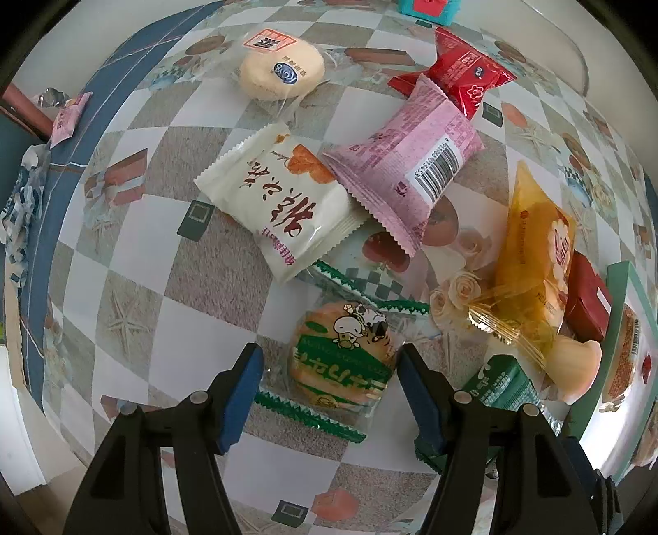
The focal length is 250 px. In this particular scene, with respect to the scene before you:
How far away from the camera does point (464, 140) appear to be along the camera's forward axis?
4.24 inches

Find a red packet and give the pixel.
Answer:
[464,74]

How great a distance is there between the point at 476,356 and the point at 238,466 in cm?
16.0

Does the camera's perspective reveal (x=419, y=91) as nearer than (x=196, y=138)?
Yes

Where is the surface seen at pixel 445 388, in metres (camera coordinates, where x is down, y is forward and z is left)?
(0.037, 0.077, -0.041)

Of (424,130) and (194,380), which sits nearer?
(424,130)

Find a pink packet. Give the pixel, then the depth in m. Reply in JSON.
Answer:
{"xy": [411, 164], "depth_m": 0.101}

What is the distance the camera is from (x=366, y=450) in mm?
121

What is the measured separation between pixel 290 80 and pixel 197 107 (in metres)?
0.09

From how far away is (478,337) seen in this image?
5.01 inches

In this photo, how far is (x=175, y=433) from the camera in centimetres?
5.3

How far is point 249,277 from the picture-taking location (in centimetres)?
13.3

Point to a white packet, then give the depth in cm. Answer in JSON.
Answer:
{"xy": [279, 197], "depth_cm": 11.8}

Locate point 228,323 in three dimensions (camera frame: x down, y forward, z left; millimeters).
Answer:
(22, 131, 55)

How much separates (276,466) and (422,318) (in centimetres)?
12.3

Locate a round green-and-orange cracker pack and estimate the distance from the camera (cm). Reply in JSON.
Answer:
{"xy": [341, 366], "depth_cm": 10.5}

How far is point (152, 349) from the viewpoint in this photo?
0.13m

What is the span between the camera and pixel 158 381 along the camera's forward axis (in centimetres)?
12.7

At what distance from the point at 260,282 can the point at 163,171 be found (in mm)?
116

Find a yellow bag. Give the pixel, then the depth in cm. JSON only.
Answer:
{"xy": [534, 255], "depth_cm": 9.2}

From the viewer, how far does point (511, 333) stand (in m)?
0.11
